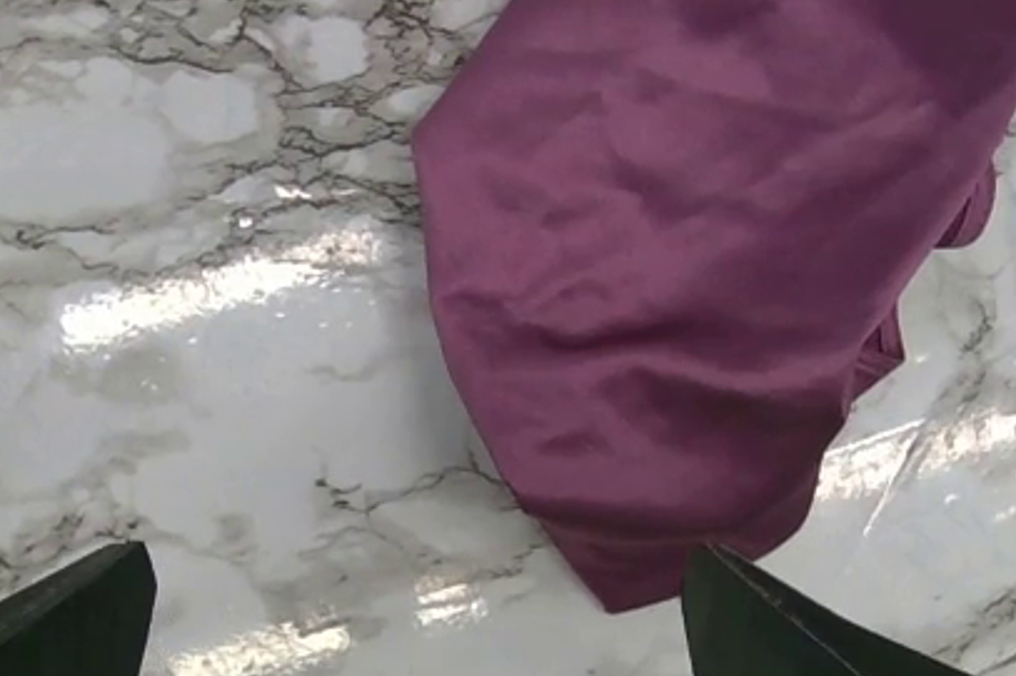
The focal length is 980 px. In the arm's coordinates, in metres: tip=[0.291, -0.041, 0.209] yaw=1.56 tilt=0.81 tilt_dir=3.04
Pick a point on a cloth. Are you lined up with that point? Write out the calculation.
Cloth: pixel (732, 111)
Spot straight below the gripper: (380, 457)
Gap right in the image: about 0.109 m
Gap up in the image: about 0.110 m
Image right, in the arm's axes = (cos(yaw), sin(yaw)) = (cos(1.56), sin(1.56)) = (0.011, 1.000)
Image up, in the arm's axes = (-sin(yaw), cos(yaw)) = (-1.000, 0.011)
Move = gap right * image right + gap up * image up = 0.109 * (0.011, 1.000) + 0.110 * (-1.000, 0.011) = (-0.109, 0.110) m
Target = tip + move = (0.291, -0.041) + (-0.109, 0.110) = (0.182, 0.069) m
Length of the move = sqrt((-0.109)^2 + 0.110^2) = 0.155 m
Lined up (within 0.02 m)? 0.155 >= 0.02, so no
